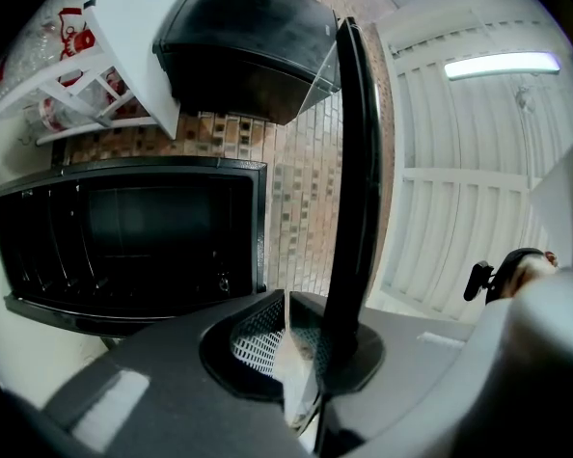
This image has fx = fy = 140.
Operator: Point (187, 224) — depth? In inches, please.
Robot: 19.6 in
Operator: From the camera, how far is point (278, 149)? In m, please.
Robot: 0.655 m
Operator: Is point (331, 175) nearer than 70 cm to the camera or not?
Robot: nope
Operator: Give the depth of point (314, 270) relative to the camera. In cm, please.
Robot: 95.6 cm
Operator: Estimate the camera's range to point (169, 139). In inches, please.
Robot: 17.2 in
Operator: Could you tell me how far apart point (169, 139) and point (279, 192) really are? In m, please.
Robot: 0.553 m
